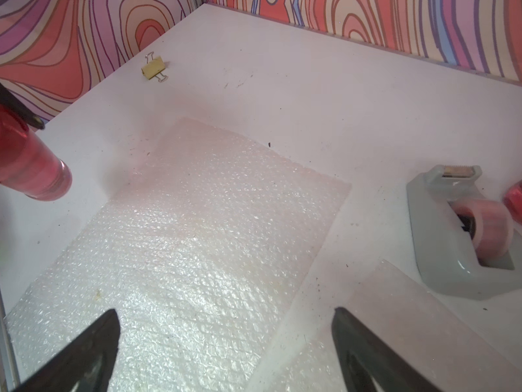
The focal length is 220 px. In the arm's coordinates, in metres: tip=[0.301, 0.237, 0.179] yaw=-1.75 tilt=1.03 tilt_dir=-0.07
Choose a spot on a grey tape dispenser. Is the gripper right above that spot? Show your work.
Grey tape dispenser: at (454, 237)
Going straight down, the gripper lands at: (257, 335)
Error right in the picture ≈ 0.183 m
Error up in the picture ≈ 0.070 m
Picture right, in the arm's axes = (cos(yaw), sin(yaw)) = (cos(-1.75), sin(-1.75)) = (-0.178, -0.984)
Picture up, in the arm's axes = (-sin(yaw), cos(yaw)) = (0.984, -0.178)
Move = error right × picture right + error up × picture up = 0.183 × (-0.178, -0.984) + 0.070 × (0.984, -0.178) = (0.036, -0.193) m
Goal = tip + move = (0.301, 0.237) + (0.036, -0.193) = (0.337, 0.044) m
Length of the move = √(0.036² + (-0.193)²) = 0.196 m
Lined up (within 0.02 m)? 0.196 ≥ 0.02, so no
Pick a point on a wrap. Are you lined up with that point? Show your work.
Wrap: at (205, 237)
Going straight down, the gripper lands at: (257, 335)
Error right in the picture ≈ -0.063 m
Error up in the picture ≈ 0.105 m
Picture right, in the arm's axes = (cos(yaw), sin(yaw)) = (cos(-1.75), sin(-1.75)) = (-0.178, -0.984)
Picture up, in the arm's axes = (-sin(yaw), cos(yaw)) = (0.984, -0.178)
Move = error right × picture right + error up × picture up = -0.063 × (-0.178, -0.984) + 0.105 × (0.984, -0.178) = (0.115, 0.043) m
Goal = tip + move = (0.301, 0.237) + (0.115, 0.043) = (0.416, 0.280) m
Length of the move = √(0.115² + 0.043²) = 0.123 m
Lined up (within 0.02 m)? 0.123 ≥ 0.02, so no
